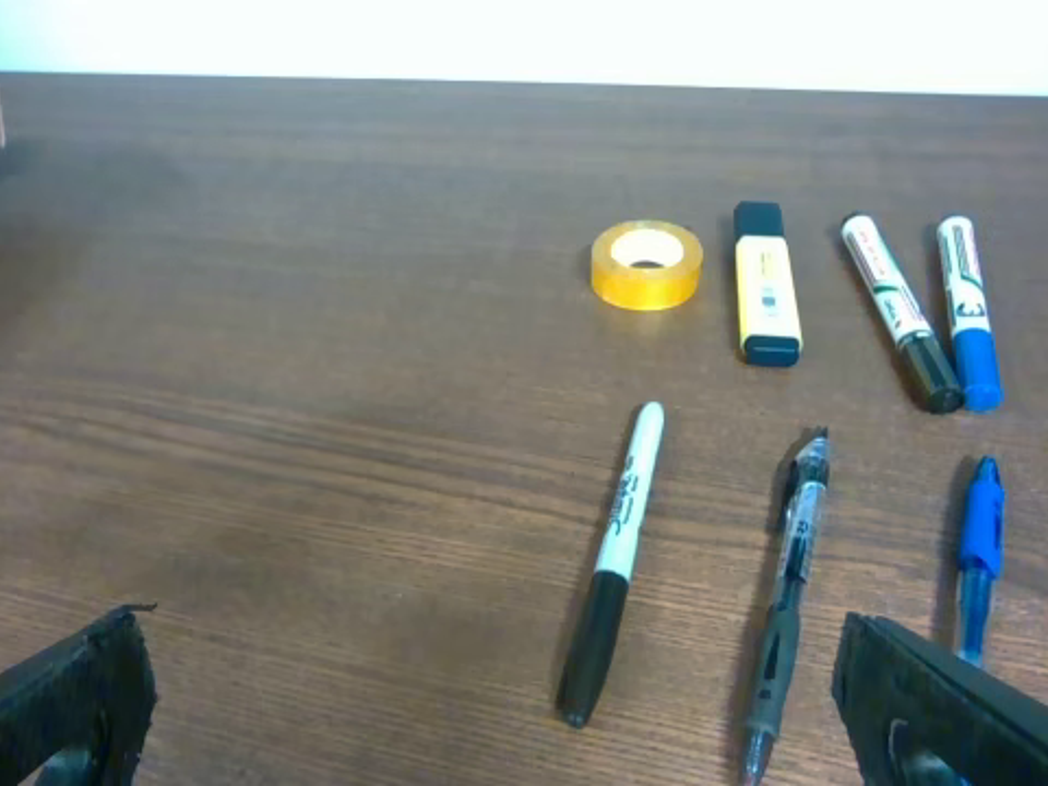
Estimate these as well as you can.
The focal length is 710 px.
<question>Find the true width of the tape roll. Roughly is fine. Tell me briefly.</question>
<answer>Probably around 2 in.</answer>
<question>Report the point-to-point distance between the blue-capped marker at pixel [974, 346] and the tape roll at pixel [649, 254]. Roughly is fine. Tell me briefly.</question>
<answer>About 6 in apart.</answer>
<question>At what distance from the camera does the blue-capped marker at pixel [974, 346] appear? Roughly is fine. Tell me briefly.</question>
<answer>Around 12 in.</answer>
